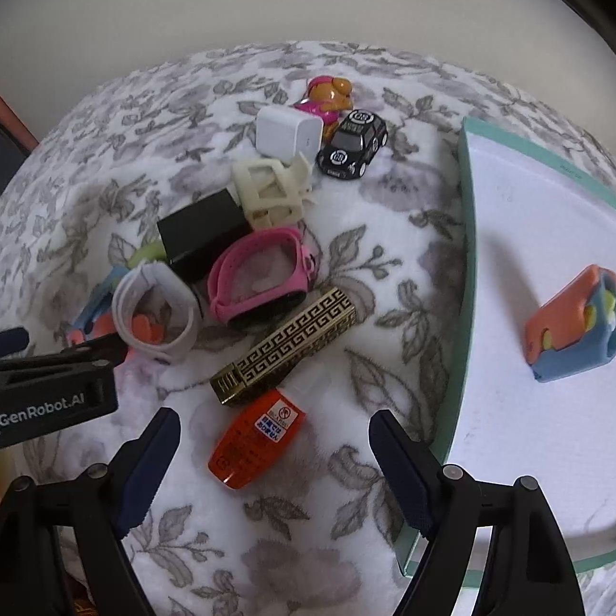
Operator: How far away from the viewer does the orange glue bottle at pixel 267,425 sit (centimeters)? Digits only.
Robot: 12.9
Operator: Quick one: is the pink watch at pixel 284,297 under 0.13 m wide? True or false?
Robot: True
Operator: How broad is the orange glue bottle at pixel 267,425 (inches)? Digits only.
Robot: 1.0
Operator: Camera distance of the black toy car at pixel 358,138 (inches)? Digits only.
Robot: 6.3
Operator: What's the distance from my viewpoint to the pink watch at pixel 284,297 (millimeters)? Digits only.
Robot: 150
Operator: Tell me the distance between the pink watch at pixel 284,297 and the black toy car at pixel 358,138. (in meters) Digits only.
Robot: 0.125
